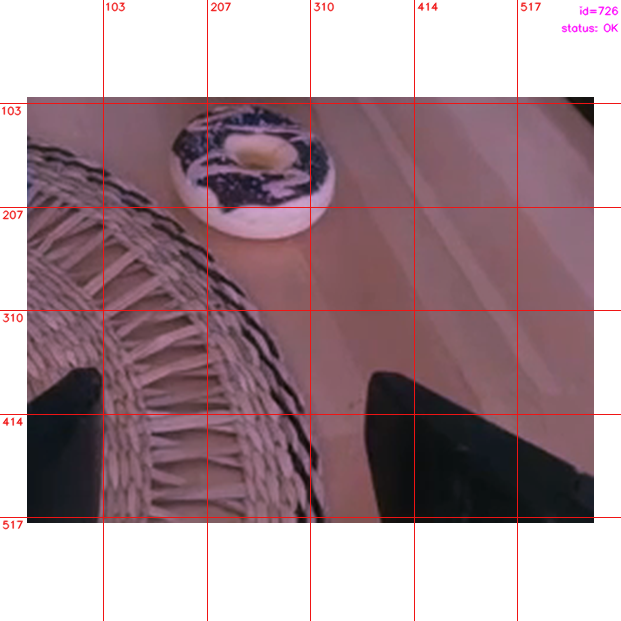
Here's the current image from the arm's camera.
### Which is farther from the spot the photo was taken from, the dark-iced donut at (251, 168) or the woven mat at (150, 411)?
The dark-iced donut

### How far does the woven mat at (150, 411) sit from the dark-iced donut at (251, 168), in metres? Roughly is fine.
Approx. 0.14m

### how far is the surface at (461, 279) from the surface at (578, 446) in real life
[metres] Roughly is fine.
Approx. 0.10m

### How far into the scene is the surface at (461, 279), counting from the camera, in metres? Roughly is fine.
Approx. 0.40m

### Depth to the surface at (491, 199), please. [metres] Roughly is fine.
Approx. 0.46m

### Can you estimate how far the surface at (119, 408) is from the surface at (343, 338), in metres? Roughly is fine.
Approx. 0.11m

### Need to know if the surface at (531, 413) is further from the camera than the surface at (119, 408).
Yes

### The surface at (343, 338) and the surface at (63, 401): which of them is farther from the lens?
The surface at (343, 338)

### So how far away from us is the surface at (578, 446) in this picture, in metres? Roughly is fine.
Approx. 0.35m

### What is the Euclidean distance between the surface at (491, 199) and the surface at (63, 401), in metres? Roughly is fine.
Approx. 0.39m

